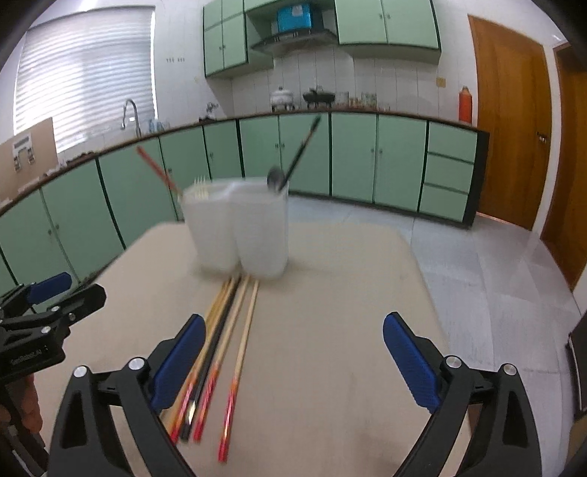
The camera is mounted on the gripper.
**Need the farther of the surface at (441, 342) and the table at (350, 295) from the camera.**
The table at (350, 295)

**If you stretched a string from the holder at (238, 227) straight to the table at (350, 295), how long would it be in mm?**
165 millimetres

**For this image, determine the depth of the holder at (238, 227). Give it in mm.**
284 millimetres

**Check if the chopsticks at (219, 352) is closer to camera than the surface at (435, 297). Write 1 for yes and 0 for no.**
1

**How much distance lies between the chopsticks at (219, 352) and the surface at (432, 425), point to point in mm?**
221 millimetres

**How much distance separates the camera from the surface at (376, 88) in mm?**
1679 millimetres

